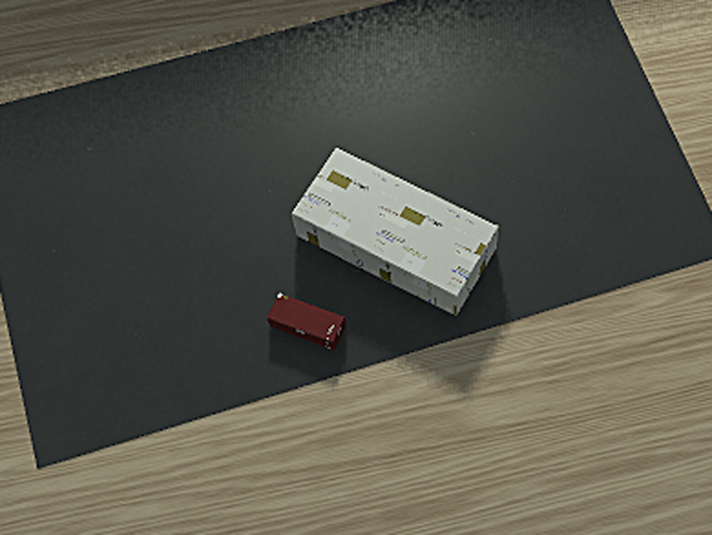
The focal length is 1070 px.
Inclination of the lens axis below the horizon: 64°
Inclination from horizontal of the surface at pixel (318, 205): 0°
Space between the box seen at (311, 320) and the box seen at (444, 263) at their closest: 52 mm
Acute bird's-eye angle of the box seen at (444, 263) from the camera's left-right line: 30°
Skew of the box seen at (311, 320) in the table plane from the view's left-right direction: 23°
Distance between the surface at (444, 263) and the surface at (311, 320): 120 mm
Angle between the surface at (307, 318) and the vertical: 90°
